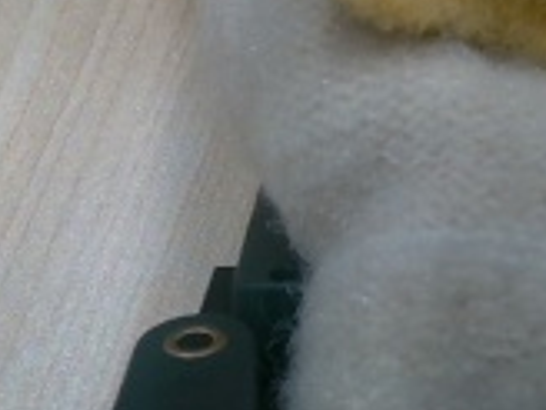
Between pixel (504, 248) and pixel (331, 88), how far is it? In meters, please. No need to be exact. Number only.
0.03

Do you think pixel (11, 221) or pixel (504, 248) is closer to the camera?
pixel (504, 248)

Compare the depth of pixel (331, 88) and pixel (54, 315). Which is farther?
pixel (54, 315)

